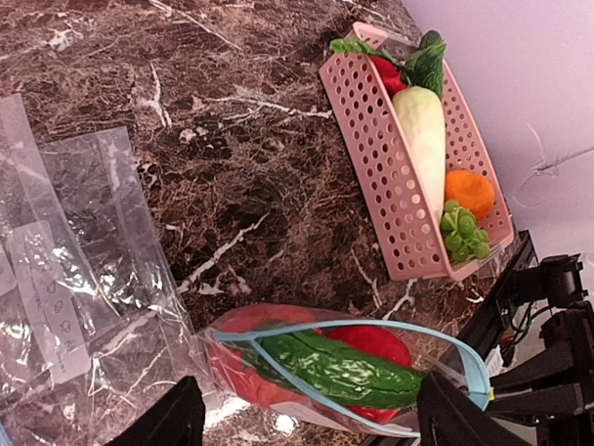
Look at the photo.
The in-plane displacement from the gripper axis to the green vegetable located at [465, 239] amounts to 17.0cm right and 7.1cm down.
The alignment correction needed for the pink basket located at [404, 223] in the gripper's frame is 9.6cm right and 5.1cm down.
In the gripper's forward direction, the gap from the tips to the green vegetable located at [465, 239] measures 23.2cm.
